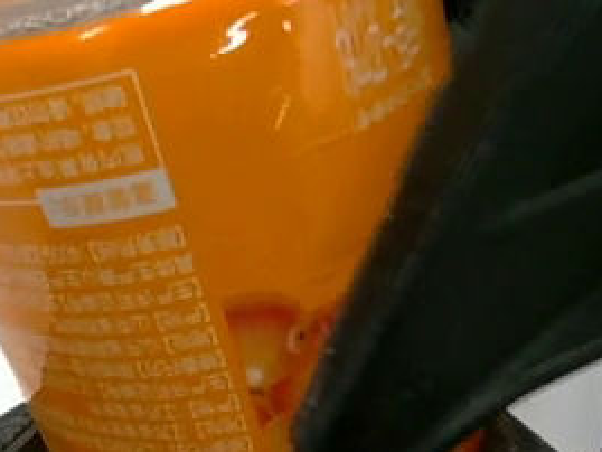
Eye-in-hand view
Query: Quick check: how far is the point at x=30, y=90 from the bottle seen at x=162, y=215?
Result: 1.6 cm
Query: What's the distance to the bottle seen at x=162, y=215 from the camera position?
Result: 8.4 cm
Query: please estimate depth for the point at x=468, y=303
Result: 9.0 cm
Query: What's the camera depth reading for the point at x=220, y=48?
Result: 7.9 cm
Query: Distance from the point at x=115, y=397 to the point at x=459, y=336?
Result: 3.8 cm
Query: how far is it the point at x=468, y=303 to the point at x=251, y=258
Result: 2.3 cm
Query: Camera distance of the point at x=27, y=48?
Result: 7.9 cm
